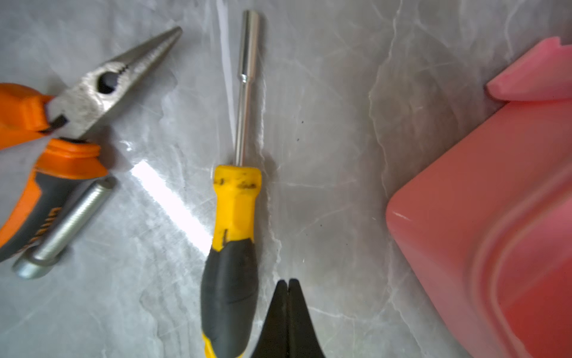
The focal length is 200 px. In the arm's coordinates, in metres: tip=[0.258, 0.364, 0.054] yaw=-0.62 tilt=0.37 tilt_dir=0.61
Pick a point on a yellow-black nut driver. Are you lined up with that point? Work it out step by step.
Yellow-black nut driver: at (235, 217)
Where the gripper would land: (274, 248)
Gap right in the image ≈ -0.022 m
Gap up in the image ≈ 0.030 m
Image right, in the arm's axes = (cos(yaw), sin(yaw)) = (cos(-0.62), sin(-0.62)) = (0.814, -0.581)
Image up, in the arm's axes = (-sin(yaw), cos(yaw)) = (0.581, 0.814)
Move = gap right * image right + gap up * image up = -0.022 * (0.814, -0.581) + 0.030 * (0.581, 0.814) = (0.000, 0.037) m
Target = tip + move = (0.258, 0.364) + (0.000, 0.037) = (0.258, 0.401) m
Length of the move = sqrt(0.000^2 + 0.037^2) = 0.037 m
Lined up (within 0.02 m)? 0.037 >= 0.02, so no
